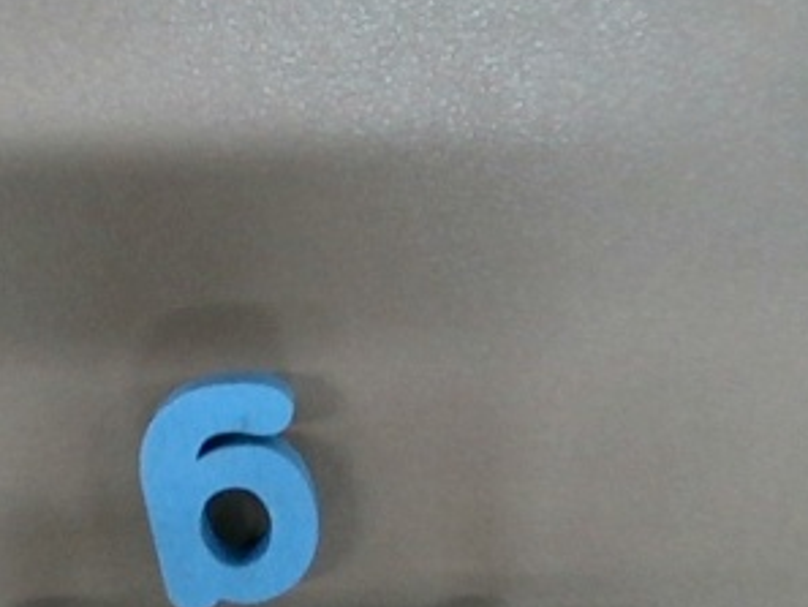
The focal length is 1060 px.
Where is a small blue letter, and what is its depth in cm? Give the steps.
Location: (210, 442)
Opposite edges: (204, 379), (253, 602)
Size in the image = sqrt((253 - 204)^2 + (602 - 379)^2) = 228 px
Actual size: about 3.3 cm
Distance from the camera = focal length * actual size / size in the image = 1060 * 3.3 / 228 = 15.3 cm
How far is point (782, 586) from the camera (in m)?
0.16
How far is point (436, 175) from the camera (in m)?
0.15
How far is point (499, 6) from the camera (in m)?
0.15
